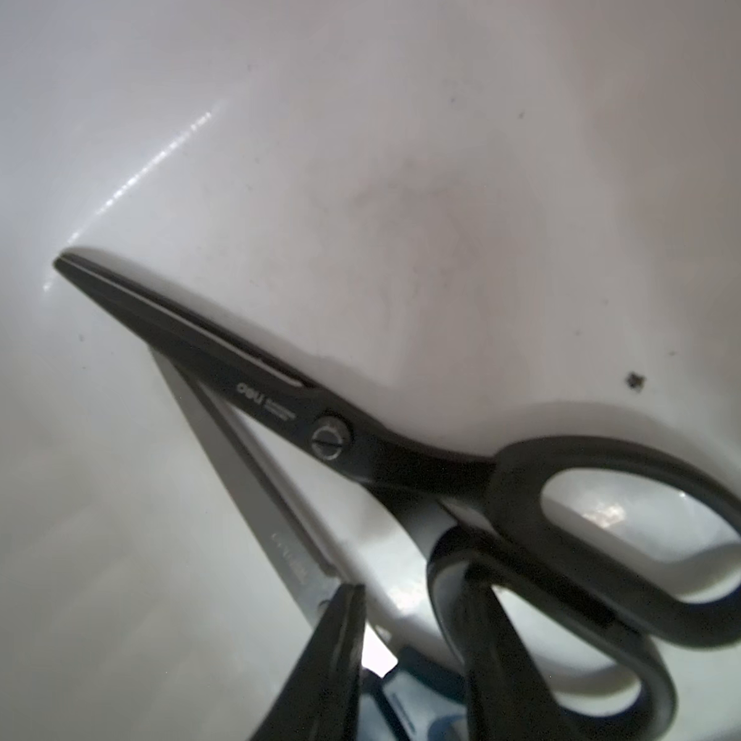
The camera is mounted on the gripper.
sideways offset of the black-handled scissors located at x=328, y=443 from fingertips = left: 0.019 meters
L/R of the dark-blue-handled steel scissors located at x=237, y=475 w.r.t. gripper = left
the dark-blue-handled steel scissors located at x=237, y=475 along-axis offset from the fingertips = 0.024 meters
